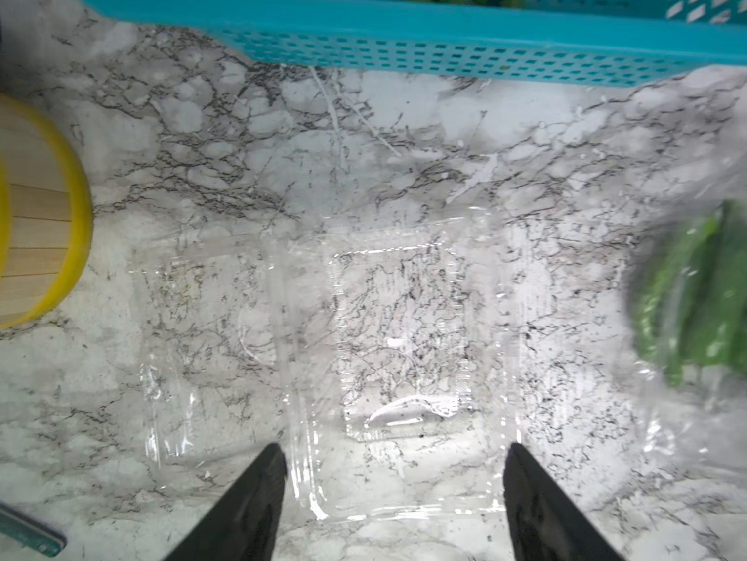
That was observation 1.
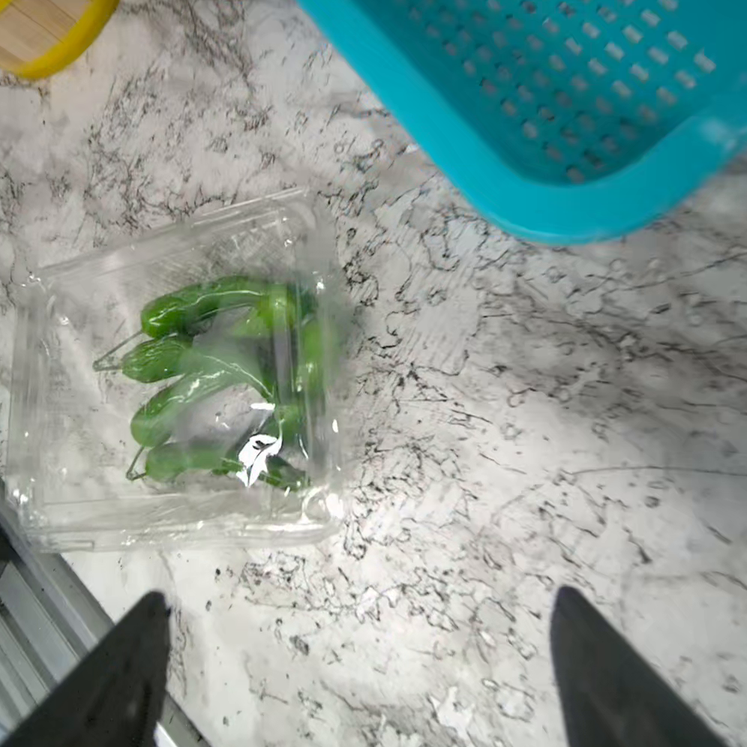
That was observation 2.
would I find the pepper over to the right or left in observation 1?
right

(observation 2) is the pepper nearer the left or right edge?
left

